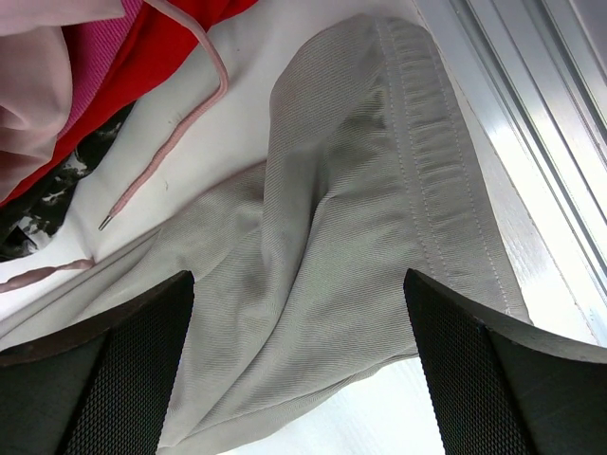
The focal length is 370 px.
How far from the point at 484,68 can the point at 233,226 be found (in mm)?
167

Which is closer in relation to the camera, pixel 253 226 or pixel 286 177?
pixel 286 177

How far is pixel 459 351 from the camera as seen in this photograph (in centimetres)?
10.0

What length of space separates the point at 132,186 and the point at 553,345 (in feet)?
0.80

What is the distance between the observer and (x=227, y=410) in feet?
0.92

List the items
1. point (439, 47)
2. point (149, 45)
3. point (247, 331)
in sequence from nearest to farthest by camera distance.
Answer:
point (149, 45), point (439, 47), point (247, 331)

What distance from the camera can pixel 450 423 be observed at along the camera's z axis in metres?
0.11

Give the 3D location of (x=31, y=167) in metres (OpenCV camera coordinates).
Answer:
(-0.114, -0.026, 0.155)

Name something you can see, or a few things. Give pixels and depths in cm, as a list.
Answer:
- trousers (379, 191): 17.4 cm
- pink drawstring (171, 142): 23.3 cm
- metal rail (531, 85): 19.0 cm

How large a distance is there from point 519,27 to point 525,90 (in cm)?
3.1

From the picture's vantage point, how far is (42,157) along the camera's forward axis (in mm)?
153

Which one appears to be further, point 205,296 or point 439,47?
point 205,296

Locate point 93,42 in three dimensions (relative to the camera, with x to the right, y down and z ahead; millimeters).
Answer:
(-74, -67, 131)

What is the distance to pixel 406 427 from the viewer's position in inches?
9.84

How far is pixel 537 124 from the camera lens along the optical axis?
0.19 m

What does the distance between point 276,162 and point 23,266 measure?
25.8cm

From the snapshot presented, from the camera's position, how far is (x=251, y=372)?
26.3cm

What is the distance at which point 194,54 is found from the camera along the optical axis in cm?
21.5
